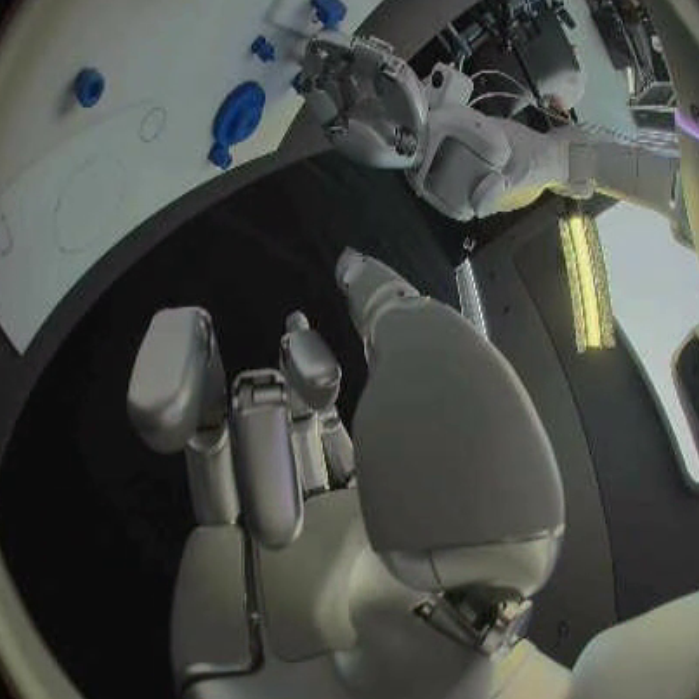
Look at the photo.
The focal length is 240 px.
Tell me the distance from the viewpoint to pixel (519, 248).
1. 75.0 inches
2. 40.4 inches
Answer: 1
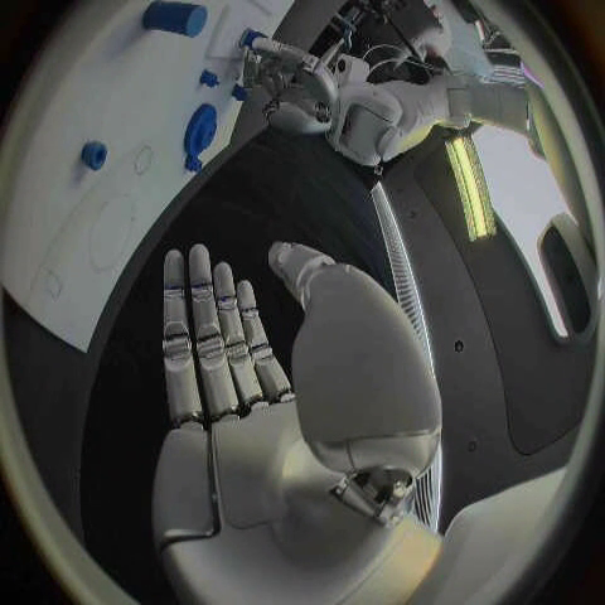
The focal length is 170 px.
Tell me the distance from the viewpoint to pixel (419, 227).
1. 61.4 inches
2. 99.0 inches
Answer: 1
